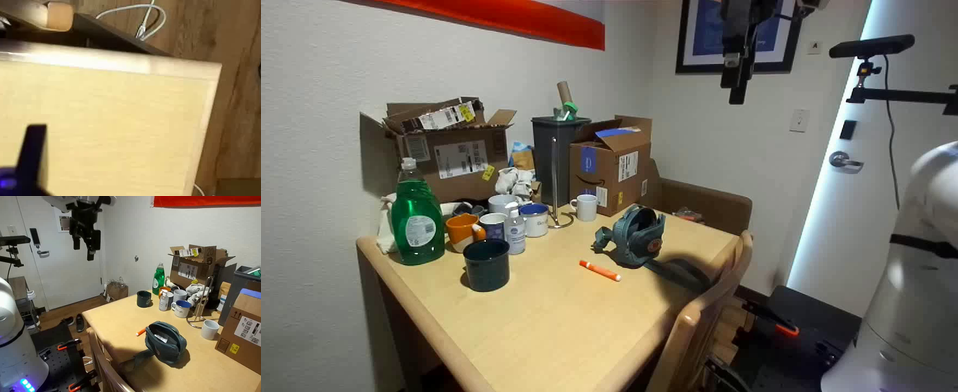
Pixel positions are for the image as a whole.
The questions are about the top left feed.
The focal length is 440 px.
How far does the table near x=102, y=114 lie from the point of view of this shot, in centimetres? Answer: 67 centimetres
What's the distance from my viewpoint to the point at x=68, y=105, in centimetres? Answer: 64 centimetres
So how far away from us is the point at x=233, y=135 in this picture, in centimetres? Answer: 181 centimetres
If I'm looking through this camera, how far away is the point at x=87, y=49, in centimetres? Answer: 64 centimetres
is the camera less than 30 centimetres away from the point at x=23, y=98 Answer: no
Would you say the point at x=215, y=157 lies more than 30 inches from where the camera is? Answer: yes
